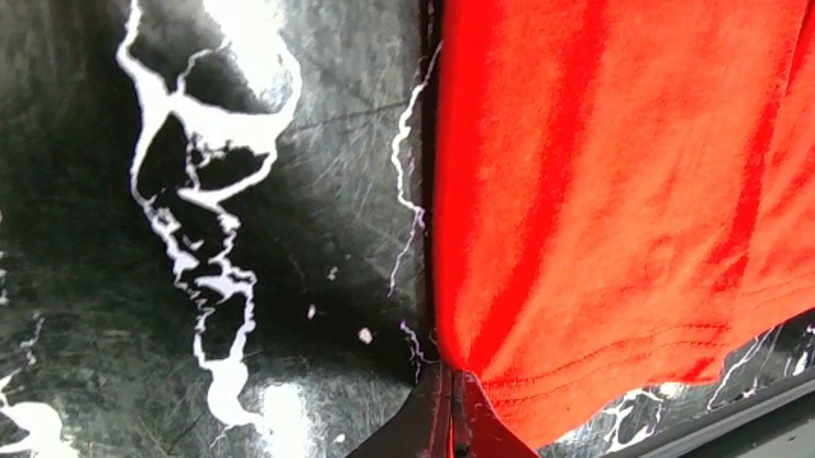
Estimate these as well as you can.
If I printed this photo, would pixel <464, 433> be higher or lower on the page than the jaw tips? lower
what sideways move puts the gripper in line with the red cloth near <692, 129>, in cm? right by 6.0 cm
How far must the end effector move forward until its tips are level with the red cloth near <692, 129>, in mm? 49 mm
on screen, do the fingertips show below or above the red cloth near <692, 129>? below
